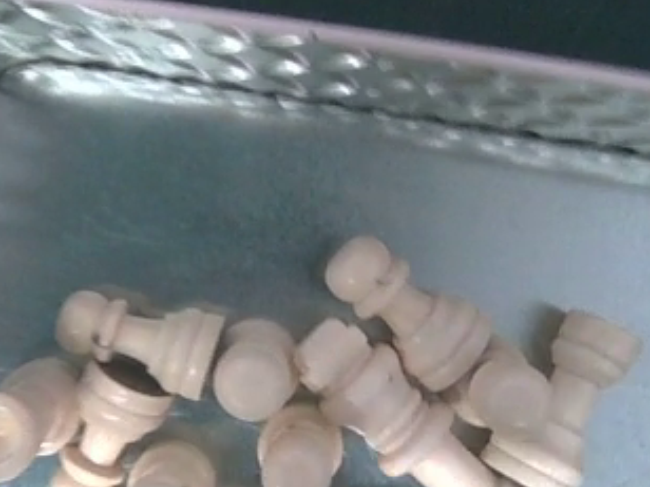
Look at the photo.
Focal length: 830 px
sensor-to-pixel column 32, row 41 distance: 14 cm
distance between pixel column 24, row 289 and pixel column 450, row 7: 10 cm
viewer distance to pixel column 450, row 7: 16 cm
